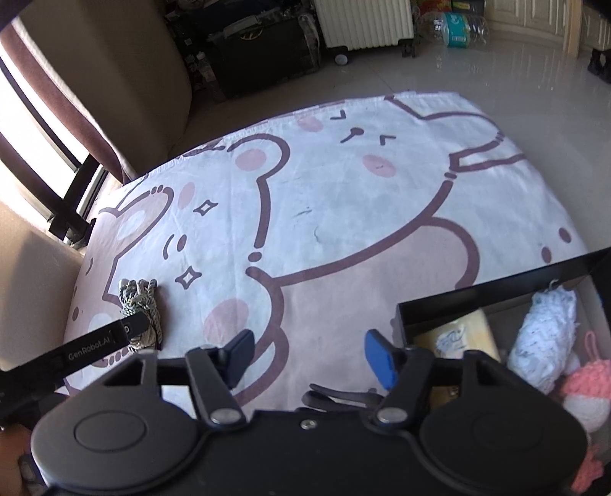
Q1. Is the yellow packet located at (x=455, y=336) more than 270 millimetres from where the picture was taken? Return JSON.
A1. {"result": false}

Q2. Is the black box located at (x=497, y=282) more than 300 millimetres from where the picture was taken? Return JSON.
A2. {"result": false}

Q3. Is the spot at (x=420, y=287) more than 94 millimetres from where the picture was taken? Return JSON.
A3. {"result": true}

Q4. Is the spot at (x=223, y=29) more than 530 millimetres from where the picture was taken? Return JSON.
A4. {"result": true}

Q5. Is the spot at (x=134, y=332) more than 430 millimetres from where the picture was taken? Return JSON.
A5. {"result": false}

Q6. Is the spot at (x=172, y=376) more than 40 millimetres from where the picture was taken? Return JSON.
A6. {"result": true}

